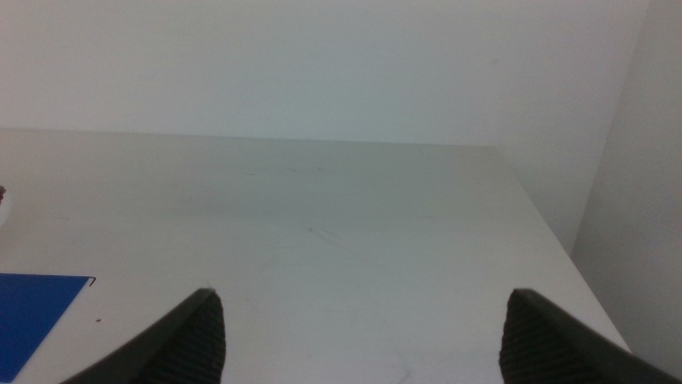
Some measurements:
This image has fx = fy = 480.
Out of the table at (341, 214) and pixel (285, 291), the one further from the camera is the table at (341, 214).
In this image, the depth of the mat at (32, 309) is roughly 0.34 meters.
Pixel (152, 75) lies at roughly 0.60 meters from the camera.
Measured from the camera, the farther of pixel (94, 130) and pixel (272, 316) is pixel (94, 130).
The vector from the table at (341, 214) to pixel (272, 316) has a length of 0.16 meters.
